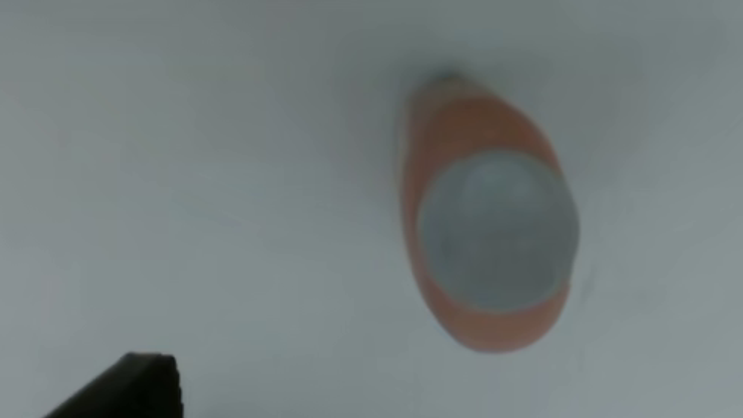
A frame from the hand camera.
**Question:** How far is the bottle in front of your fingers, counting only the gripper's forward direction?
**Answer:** 4.1 cm

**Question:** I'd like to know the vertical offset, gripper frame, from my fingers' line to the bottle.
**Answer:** up 0.3 cm

